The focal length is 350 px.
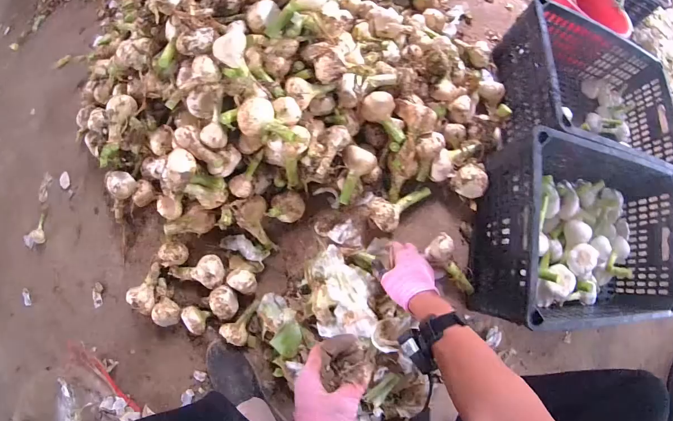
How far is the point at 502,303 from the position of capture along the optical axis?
49.1 centimetres

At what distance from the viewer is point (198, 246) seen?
0.62m

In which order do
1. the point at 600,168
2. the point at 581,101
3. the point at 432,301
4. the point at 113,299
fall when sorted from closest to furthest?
the point at 432,301 < the point at 600,168 < the point at 113,299 < the point at 581,101

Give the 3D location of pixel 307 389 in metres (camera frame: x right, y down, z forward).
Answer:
(-0.029, 0.180, 0.313)

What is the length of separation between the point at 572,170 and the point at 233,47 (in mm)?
664

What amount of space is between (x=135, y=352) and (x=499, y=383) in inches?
25.34

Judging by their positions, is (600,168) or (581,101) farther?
(581,101)

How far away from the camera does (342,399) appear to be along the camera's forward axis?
0.29 m

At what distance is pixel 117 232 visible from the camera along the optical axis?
608 mm

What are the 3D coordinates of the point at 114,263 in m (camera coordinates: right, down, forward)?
(-0.460, 0.113, 0.605)

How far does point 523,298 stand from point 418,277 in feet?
0.52

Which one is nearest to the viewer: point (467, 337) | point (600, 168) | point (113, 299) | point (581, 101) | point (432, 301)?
point (467, 337)

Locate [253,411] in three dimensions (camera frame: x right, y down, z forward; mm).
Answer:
(-138, 338, 497)

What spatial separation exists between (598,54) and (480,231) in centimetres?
54.1

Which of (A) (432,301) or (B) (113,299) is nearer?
(A) (432,301)

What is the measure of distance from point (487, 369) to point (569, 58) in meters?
0.74

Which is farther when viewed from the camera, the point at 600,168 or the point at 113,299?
the point at 113,299

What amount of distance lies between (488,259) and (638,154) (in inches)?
14.77

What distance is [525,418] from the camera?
253 millimetres

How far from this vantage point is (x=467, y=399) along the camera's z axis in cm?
31.9

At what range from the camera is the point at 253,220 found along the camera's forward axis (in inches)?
22.94

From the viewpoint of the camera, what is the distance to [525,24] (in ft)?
1.80

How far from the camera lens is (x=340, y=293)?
0.55 m
